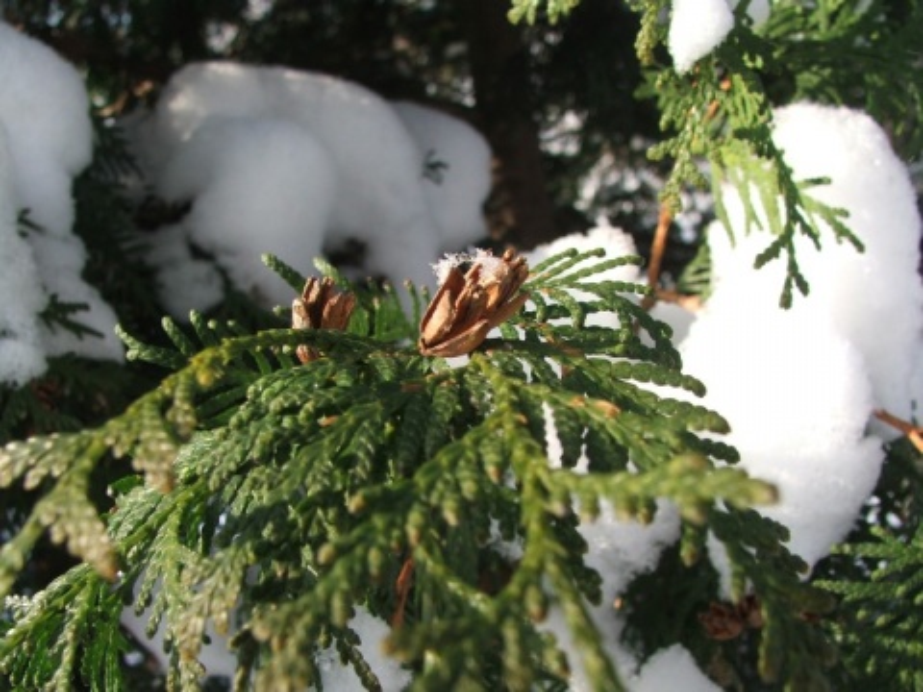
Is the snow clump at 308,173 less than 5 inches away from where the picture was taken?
No.

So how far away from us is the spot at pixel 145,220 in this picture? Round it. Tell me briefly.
Approximately 11 inches.

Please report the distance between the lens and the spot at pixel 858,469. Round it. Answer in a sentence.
The camera is 9 inches from the spot at pixel 858,469.

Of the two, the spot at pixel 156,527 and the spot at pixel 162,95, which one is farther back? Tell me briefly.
The spot at pixel 162,95, I'd say.

